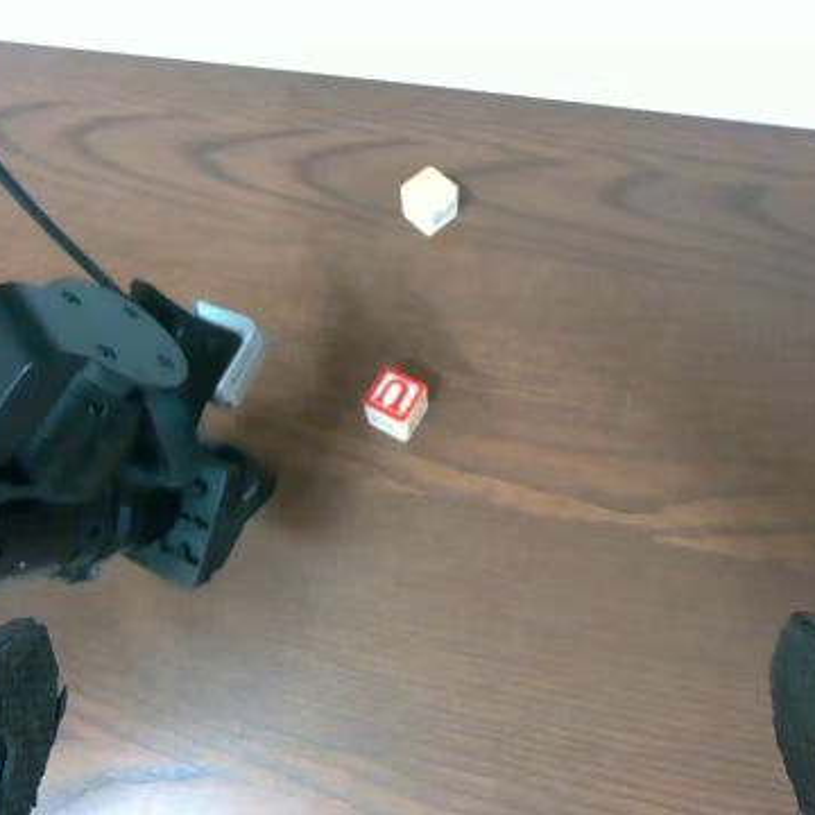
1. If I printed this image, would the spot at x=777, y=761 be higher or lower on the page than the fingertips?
lower
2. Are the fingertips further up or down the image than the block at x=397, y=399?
down
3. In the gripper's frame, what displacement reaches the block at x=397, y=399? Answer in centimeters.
left 0.6, down 11.6, forward 34.5
